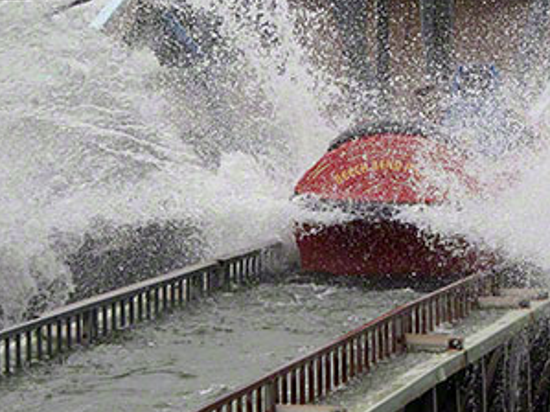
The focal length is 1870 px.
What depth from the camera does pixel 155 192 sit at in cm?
1321

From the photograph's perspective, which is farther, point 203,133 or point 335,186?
point 203,133

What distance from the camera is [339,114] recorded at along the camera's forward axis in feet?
55.1

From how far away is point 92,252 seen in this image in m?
13.3

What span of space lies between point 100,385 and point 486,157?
4.84m

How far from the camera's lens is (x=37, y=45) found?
13.0 metres

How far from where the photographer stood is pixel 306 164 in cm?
1495

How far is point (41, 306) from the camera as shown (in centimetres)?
1246

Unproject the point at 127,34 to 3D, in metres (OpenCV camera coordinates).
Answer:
(-1.16, -1.35, 14.67)

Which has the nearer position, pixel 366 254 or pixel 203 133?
pixel 366 254

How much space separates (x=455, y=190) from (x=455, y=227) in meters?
0.30

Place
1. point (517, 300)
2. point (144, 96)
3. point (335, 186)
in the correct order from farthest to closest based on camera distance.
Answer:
1. point (144, 96)
2. point (335, 186)
3. point (517, 300)

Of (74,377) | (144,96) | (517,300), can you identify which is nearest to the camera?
(74,377)

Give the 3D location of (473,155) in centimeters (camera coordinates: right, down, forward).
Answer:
(127, -32, 1194)

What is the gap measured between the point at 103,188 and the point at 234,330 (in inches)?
167

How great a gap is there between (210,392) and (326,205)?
12.8 ft

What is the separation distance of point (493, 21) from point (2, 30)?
11.4 meters

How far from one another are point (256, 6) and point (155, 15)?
6.69ft

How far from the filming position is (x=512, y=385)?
32.4 feet

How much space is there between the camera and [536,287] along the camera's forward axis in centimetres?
1083

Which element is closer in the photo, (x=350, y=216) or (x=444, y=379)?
(x=444, y=379)

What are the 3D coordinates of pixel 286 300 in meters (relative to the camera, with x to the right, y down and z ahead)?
(0.06, 0.52, 10.27)

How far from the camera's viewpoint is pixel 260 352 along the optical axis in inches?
341
